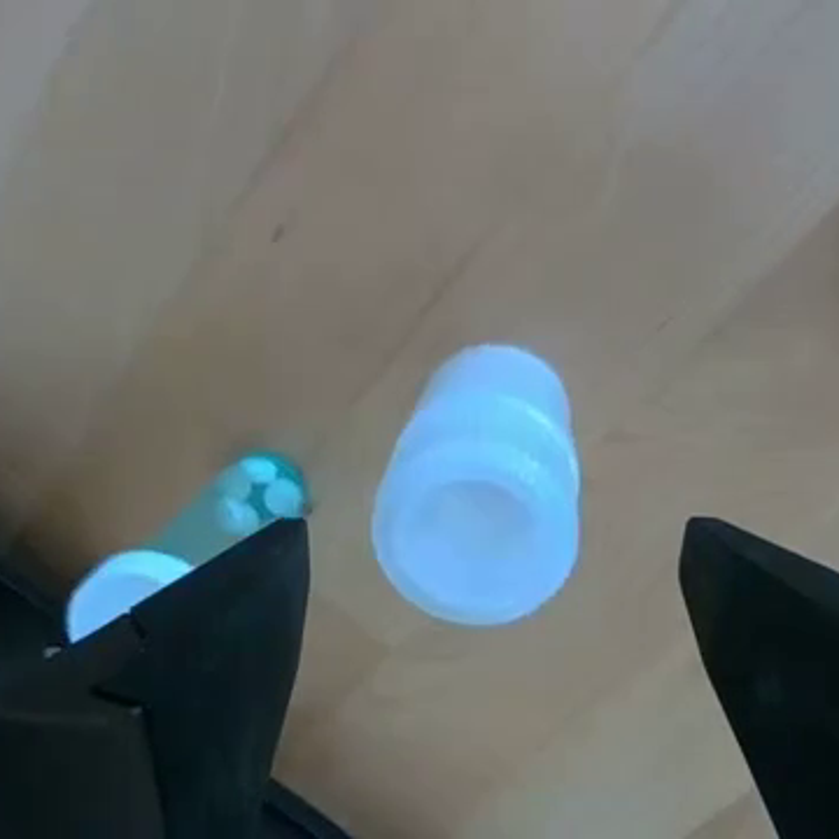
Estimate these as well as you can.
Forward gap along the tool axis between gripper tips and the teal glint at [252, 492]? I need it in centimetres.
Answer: 6.2 centimetres
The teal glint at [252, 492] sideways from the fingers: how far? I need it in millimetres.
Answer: Left by 49 millimetres
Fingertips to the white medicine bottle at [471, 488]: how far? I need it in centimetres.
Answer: 1.1 centimetres
